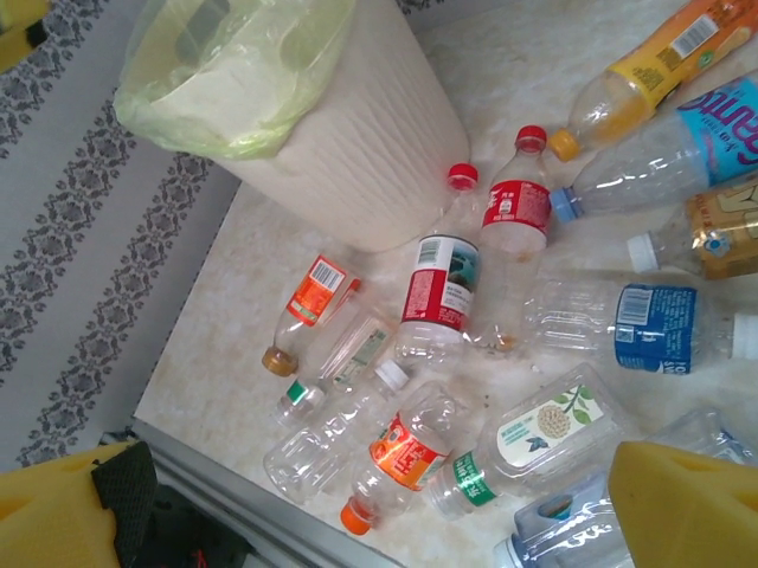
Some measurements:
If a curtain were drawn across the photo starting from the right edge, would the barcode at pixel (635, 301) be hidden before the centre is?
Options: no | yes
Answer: yes
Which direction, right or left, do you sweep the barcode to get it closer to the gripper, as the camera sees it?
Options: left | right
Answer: left
